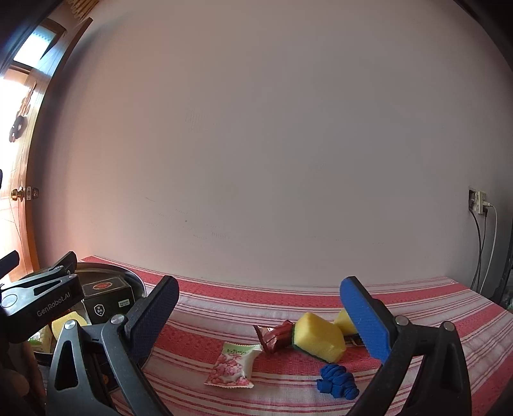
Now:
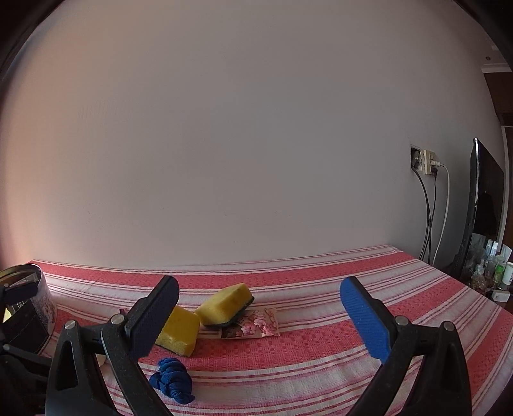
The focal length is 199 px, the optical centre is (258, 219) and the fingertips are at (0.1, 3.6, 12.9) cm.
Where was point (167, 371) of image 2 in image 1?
[336, 375]
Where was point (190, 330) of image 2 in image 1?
[340, 340]
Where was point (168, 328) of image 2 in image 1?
[329, 339]
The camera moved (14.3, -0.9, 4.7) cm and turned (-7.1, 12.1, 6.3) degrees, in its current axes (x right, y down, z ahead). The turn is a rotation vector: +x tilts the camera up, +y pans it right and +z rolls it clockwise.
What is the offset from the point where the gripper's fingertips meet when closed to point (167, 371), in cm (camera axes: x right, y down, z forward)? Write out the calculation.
In image 1: (336, 375)
Lens distortion: too large to triangulate
Depth by eye ~ 12.8 cm
Right of the camera ~ -8.4 cm
Down from the camera ~ 14.1 cm
Offset = (right, down, depth) - fingertips = (-8.4, 14.1, 12.8) - (0.1, 3.6, 12.9) = (-8.5, 10.5, -0.1) cm
Between the fingers? no
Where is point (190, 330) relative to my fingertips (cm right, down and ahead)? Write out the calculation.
In image 1: (340, 340)
Lens distortion: too large to triangulate
Depth by eye ~ 18.2 cm
Right of the camera ~ -7.3 cm
Down from the camera ~ 12.1 cm
Offset = (right, down, depth) - fingertips = (-7.3, 12.1, 18.2) - (0.1, 3.6, 12.9) = (-7.4, 8.5, 5.3) cm
Between the fingers? no
